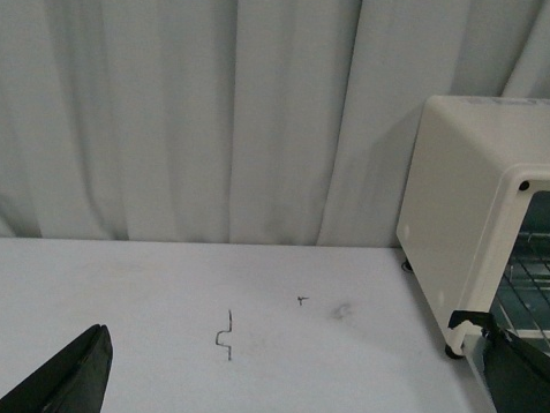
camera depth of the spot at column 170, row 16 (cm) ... 44.4
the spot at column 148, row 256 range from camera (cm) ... 56.4
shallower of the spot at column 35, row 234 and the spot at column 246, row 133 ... spot at column 246, row 133
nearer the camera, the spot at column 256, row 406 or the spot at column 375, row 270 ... spot at column 256, row 406
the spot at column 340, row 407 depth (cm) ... 38.4
